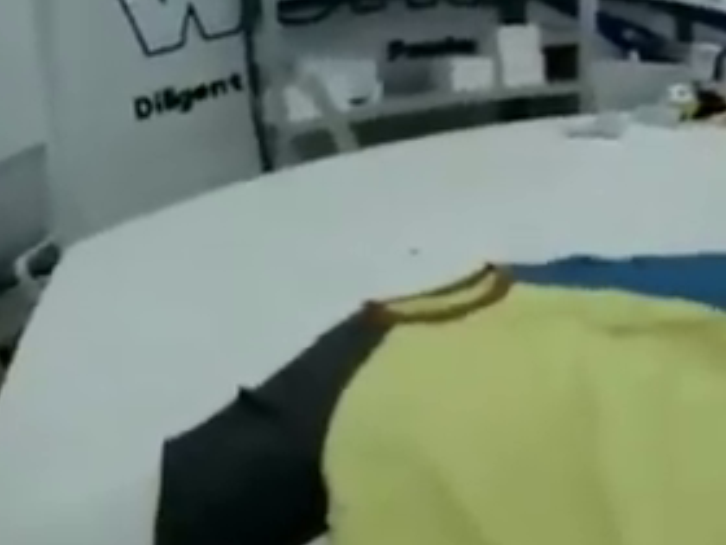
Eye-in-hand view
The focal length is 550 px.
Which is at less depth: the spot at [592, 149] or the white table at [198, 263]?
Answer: white table at [198, 263]
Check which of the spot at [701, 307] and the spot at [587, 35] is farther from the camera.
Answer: spot at [587, 35]
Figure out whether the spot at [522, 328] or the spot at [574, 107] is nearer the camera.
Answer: spot at [522, 328]
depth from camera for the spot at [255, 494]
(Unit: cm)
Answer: 27.9
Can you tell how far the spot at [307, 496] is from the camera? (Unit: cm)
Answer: 27.5
